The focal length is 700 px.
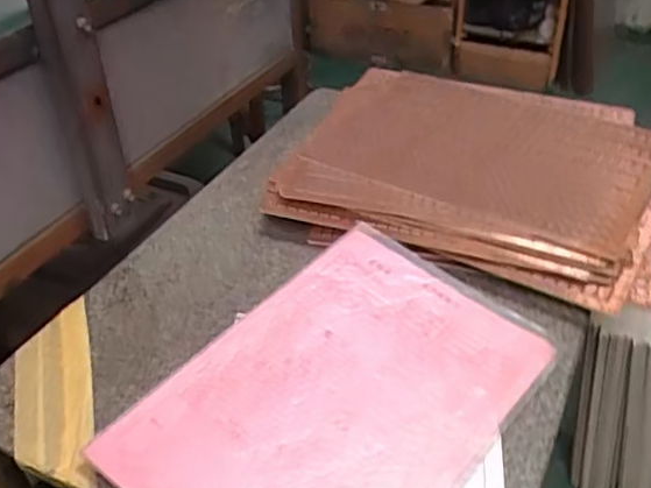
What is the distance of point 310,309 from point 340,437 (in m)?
0.12

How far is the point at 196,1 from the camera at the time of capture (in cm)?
64.2

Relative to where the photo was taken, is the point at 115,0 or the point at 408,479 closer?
the point at 408,479

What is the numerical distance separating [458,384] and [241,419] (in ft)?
0.53

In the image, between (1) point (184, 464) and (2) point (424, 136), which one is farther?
(2) point (424, 136)

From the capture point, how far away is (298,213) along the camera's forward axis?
26.65 inches

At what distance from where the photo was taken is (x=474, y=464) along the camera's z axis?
470 mm

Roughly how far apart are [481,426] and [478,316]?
0.371ft

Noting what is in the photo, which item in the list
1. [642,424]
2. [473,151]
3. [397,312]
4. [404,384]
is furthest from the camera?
[642,424]

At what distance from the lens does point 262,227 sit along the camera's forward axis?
2.264 ft

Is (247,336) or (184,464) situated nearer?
(184,464)

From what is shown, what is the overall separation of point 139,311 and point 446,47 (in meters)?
1.66

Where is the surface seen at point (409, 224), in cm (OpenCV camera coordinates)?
(7.6, -1.8, 63.2)

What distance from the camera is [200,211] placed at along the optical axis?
71.5cm

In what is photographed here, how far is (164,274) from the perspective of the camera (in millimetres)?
650

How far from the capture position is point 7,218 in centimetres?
55.0

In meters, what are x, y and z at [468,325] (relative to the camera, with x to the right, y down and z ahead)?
(0.118, 0.067, 0.571)

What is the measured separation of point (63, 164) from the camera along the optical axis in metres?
0.58

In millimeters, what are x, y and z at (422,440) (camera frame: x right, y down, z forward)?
(67, 137, 484)

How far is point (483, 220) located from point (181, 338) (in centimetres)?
28.6

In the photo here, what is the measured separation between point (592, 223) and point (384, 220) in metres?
0.19

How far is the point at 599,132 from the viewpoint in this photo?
0.75 metres

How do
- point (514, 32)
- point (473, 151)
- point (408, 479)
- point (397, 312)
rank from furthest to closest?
point (514, 32), point (473, 151), point (397, 312), point (408, 479)
